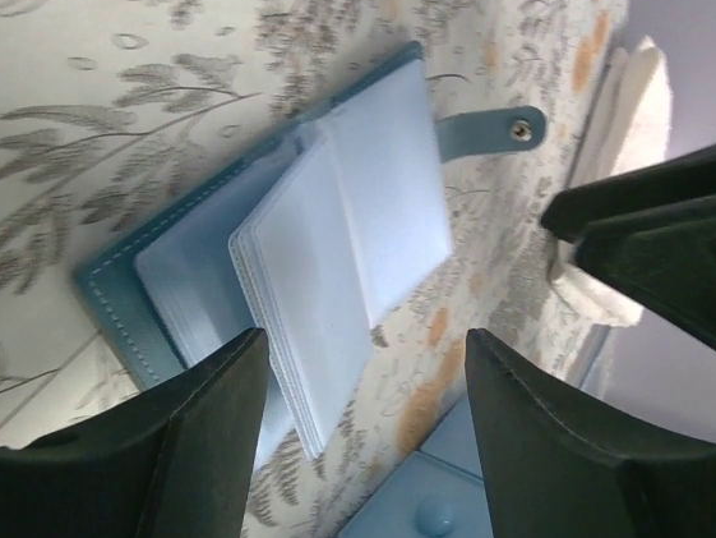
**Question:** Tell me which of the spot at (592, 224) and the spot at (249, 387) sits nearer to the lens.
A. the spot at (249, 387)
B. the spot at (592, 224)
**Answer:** A

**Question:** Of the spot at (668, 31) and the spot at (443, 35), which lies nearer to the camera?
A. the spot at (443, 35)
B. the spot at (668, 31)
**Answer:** A

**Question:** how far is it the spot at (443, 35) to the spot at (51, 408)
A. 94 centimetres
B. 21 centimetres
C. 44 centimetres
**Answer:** B

